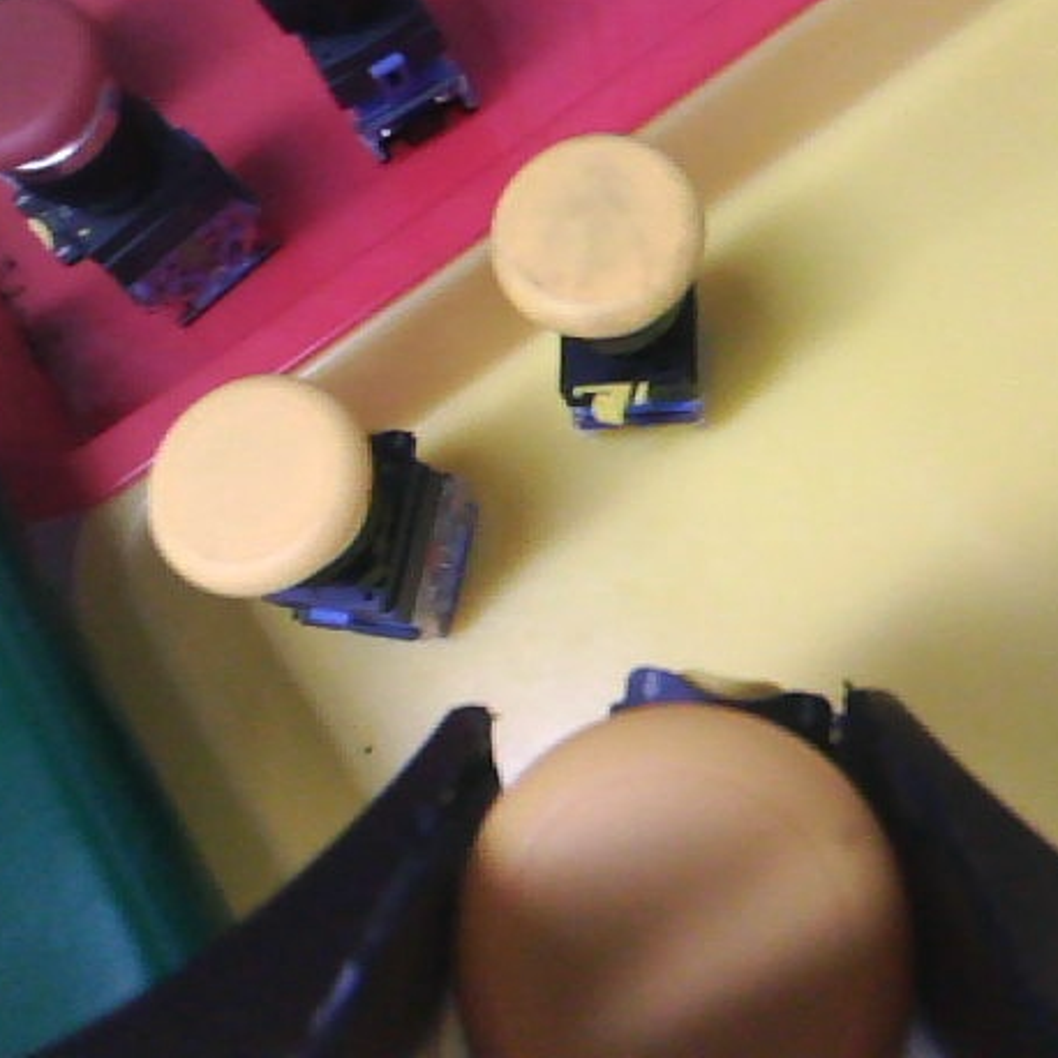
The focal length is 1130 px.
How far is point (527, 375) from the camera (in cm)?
27.5
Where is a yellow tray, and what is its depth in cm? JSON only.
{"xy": [1045, 467], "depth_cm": 25.4}
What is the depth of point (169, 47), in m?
0.312
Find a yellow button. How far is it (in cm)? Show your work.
Location: (259, 479)
Edge pixels: (151, 486), (370, 486)
Apparent size = 370 - 151 = 219 px
Actual size: about 3.7 cm
Depth = focal length * actual size / apparent size = 1130 * 3.7 / 219 = 19.1 cm
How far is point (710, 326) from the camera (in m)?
0.273
